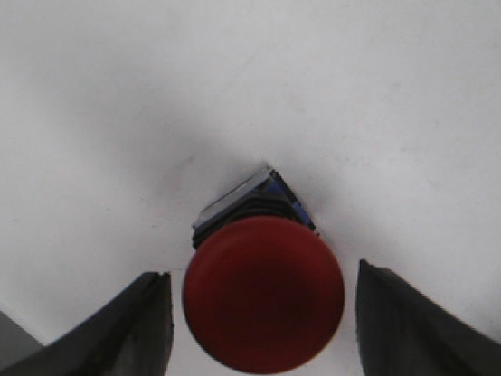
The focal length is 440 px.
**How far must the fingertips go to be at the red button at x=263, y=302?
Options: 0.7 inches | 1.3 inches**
0.7 inches

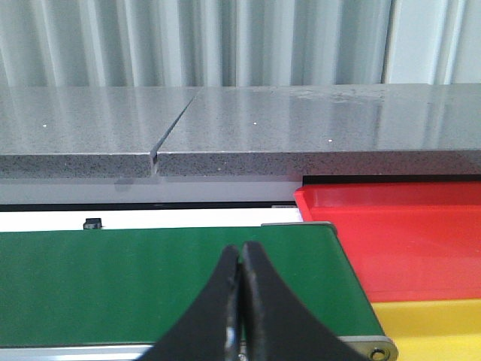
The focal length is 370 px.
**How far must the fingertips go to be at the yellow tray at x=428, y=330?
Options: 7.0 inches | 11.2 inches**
11.2 inches

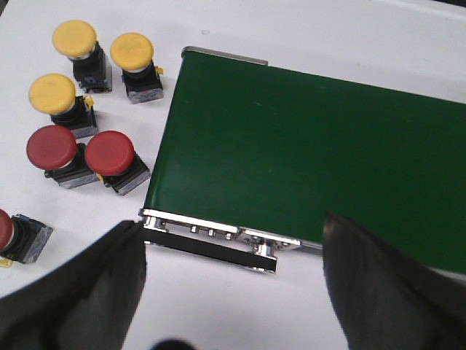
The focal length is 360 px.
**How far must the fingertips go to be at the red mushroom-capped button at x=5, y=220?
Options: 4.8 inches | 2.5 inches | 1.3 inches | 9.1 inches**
9.1 inches

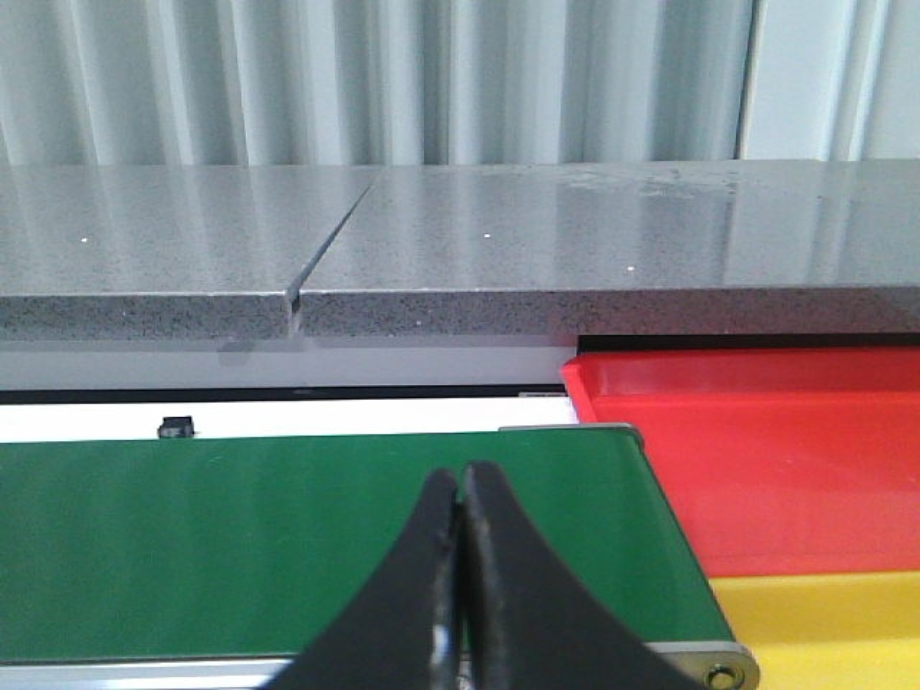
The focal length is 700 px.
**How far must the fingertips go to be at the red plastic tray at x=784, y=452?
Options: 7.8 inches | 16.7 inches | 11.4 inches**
16.7 inches

